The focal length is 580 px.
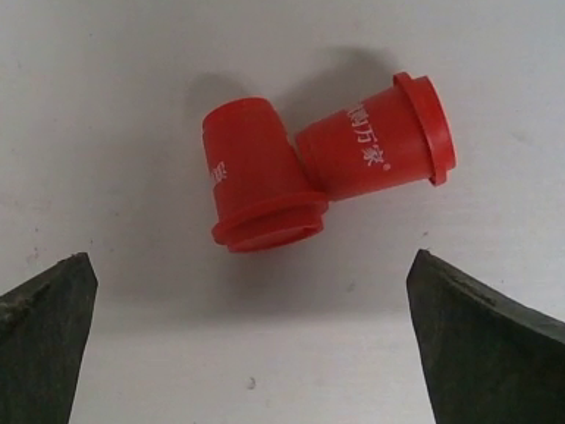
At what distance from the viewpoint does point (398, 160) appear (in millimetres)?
168

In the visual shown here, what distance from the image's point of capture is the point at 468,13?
0.663 feet

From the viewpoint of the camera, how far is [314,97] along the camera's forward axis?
19.7 centimetres

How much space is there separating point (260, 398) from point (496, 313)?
0.361 feet

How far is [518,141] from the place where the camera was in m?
0.200

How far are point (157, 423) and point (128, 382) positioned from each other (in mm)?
16

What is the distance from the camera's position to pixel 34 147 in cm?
19.1

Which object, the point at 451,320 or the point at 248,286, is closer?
the point at 451,320

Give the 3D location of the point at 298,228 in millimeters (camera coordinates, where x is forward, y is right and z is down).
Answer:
(168, 4, 5)

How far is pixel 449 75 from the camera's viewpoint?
0.658 feet

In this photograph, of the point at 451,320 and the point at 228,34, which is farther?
the point at 228,34

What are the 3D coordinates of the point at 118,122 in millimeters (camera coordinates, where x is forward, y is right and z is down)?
(193, -57, -31)

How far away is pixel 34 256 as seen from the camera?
7.44 inches

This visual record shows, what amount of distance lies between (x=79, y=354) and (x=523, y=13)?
7.06 inches

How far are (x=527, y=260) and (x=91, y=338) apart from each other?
146 mm

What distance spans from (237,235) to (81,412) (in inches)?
3.27

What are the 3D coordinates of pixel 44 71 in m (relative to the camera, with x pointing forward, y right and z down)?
(0.193, -0.084, -0.050)

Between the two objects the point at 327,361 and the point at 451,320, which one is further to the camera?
the point at 327,361

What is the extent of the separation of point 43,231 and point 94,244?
0.019 m

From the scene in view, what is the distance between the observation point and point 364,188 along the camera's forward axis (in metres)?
0.173

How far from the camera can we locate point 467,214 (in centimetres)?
19.8
